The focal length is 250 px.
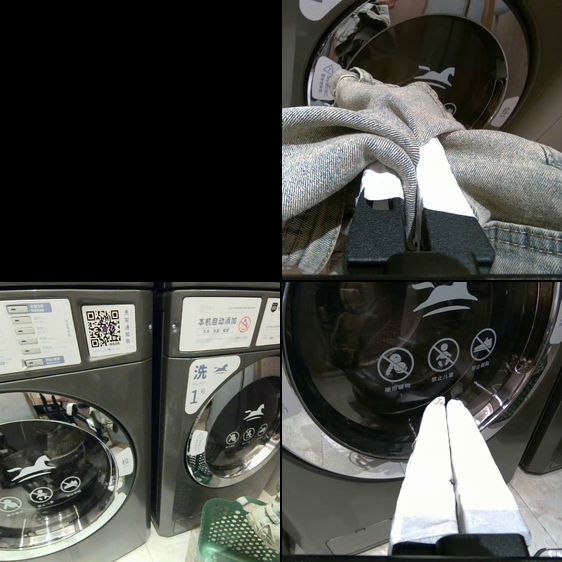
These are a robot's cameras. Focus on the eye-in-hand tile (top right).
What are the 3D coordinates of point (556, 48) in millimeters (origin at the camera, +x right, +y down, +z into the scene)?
(285, -197, 595)

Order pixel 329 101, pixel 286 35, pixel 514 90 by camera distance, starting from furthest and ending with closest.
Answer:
pixel 514 90
pixel 329 101
pixel 286 35

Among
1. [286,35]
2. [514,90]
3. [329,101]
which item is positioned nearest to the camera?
[286,35]

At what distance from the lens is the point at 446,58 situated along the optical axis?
552 mm

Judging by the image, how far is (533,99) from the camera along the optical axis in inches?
27.67

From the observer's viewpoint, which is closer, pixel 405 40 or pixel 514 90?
pixel 405 40

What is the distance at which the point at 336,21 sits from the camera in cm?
42.4

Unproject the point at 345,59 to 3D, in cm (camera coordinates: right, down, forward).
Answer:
(-15.0, -15.8, 47.9)

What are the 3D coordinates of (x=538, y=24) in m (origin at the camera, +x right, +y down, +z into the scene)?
(0.226, -0.227, 0.538)

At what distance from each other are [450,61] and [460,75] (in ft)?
0.164

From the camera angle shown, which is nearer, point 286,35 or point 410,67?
point 286,35

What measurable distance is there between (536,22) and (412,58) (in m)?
0.249

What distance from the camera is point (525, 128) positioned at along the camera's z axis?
78.2 cm

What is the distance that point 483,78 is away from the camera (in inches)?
24.90

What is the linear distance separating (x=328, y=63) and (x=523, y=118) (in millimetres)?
544

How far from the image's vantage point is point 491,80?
639mm

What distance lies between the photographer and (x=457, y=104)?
2.163ft

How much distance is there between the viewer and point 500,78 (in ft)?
2.065

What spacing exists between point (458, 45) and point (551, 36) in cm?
19.3

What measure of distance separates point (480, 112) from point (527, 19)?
250mm

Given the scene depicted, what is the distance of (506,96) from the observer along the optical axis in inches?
26.02

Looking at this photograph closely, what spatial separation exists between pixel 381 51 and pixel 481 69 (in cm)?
24.3

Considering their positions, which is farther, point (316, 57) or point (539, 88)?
point (539, 88)
